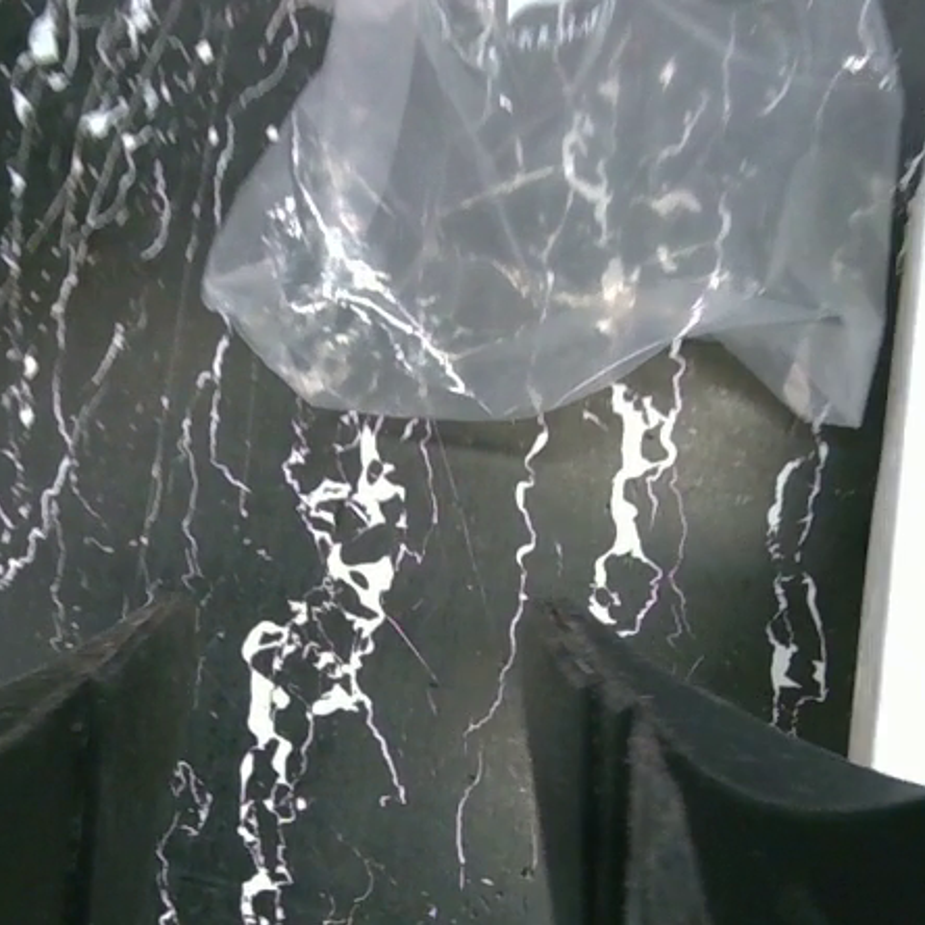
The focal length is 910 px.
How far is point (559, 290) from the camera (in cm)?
33.6
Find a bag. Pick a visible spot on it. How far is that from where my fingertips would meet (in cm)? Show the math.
Where the fingertips would meet: at (355, 613), depth ~ 14.9 cm
Bag: at (571, 182), depth ~ 33.5 cm
Forward = object depth - fingertip depth = 33.5 - 14.9 = 18.6 cm
Right of the fingertips ~ 7.0 cm
Down from the fingertips ~ -13.9 cm
Straight-line distance = sqrt(forward**2 + right**2 + down**2) = sqrt(18.6**2 + 7.0**2 + (-13.9)**2) = 24.3 cm
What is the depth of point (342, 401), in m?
0.345
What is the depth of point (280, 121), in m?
0.364
